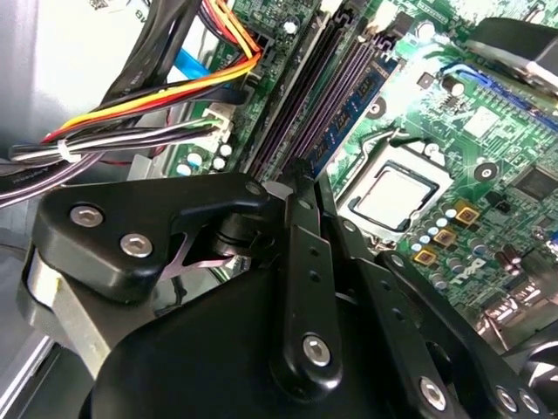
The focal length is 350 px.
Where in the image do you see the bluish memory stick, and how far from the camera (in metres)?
(345,118), 0.162 metres

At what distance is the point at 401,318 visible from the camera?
0.09 meters

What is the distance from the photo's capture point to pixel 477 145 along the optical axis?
0.18m

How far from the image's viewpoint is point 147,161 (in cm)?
20.0

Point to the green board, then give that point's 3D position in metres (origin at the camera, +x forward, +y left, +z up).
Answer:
(489,131), at (0.175, -0.108, 0.039)

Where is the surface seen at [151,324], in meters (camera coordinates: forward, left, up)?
(0.065, 0.024, -0.022)

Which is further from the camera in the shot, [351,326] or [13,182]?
[13,182]

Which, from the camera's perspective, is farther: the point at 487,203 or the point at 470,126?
the point at 487,203

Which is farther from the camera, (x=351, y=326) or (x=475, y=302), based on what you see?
(x=475, y=302)

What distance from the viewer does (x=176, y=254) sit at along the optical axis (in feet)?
0.32

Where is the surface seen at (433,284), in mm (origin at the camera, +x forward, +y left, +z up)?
(234, -106, -53)

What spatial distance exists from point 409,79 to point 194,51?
10.4 centimetres

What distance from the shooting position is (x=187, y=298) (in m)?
0.27

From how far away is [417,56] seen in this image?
0.16 meters

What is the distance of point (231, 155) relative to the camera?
0.18m

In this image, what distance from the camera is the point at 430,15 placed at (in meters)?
0.15

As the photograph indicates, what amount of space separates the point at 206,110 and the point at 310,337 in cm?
11.5

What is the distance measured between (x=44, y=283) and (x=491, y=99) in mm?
192

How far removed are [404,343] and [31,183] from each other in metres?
0.14
